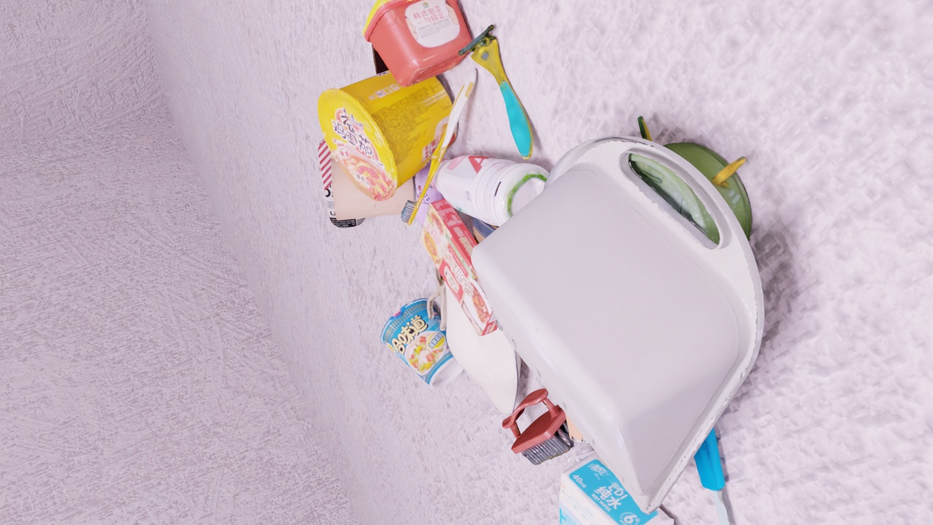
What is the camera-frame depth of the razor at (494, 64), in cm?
63.7
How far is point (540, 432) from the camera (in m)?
0.746
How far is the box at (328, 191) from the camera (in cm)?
108.1
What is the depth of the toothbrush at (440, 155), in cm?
72.8
